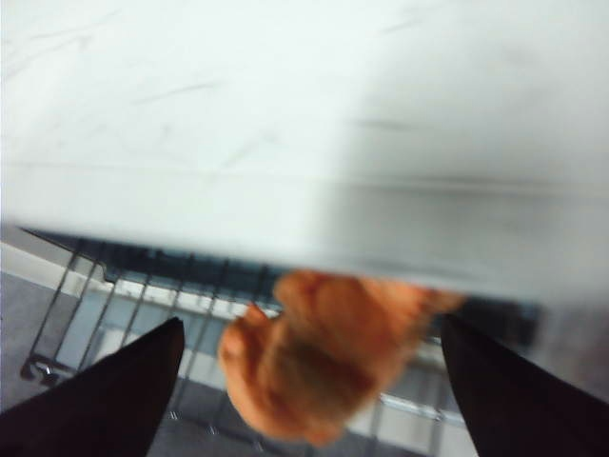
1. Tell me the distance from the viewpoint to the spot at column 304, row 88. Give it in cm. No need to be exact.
About 7 centimetres
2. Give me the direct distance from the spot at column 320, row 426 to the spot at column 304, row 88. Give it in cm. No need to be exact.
About 11 centimetres
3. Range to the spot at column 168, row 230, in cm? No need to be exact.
About 7 centimetres
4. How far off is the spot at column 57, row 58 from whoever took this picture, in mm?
About 114 millimetres
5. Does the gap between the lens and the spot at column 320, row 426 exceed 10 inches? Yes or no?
No
